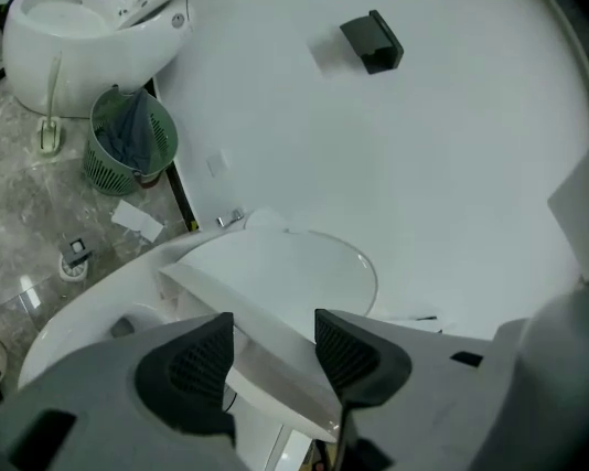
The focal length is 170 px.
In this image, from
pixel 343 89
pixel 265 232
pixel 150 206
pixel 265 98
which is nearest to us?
pixel 265 232

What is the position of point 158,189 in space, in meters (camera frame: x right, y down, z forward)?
(-0.696, -0.241, 0.674)

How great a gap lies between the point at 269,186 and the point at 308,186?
14.9 cm

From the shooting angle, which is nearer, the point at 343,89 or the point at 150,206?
the point at 343,89

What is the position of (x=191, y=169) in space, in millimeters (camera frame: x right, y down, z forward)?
(-494, -324, 680)

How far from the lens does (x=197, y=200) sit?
0.73 metres

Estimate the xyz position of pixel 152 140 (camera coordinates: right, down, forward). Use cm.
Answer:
(-61.5, -42.5, 51.7)

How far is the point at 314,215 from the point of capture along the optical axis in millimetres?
611

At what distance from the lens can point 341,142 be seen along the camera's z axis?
1.646 feet

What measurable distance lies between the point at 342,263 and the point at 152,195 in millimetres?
890

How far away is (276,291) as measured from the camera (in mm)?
328

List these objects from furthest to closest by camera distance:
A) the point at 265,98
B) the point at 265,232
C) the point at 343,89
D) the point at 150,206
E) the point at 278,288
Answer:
the point at 150,206, the point at 265,98, the point at 343,89, the point at 278,288, the point at 265,232

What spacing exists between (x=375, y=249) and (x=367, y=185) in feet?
0.76

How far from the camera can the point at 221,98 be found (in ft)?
1.74

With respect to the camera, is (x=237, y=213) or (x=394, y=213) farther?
(x=394, y=213)

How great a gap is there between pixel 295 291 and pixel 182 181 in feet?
2.61

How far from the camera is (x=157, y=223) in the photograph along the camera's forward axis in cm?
64.8

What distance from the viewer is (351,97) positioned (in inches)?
17.28

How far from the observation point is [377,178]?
1.677 ft

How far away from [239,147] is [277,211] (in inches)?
11.83

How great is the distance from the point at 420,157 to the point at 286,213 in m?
0.51

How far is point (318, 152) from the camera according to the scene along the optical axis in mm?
532

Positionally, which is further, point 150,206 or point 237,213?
point 150,206
